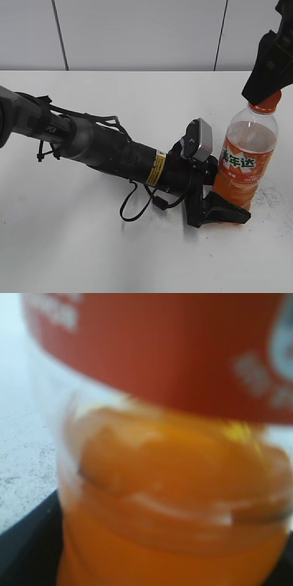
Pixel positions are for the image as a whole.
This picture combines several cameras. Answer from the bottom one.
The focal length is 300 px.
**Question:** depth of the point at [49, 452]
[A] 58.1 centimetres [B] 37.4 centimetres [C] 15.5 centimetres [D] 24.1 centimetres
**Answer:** [C]

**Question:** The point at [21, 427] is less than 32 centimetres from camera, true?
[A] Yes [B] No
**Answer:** [A]

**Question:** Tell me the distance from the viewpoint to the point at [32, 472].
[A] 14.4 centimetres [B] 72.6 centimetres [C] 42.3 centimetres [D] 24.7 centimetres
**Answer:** [A]

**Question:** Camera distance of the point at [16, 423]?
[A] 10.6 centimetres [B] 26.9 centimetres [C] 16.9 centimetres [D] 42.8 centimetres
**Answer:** [C]

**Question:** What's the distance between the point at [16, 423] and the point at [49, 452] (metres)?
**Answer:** 0.031 metres

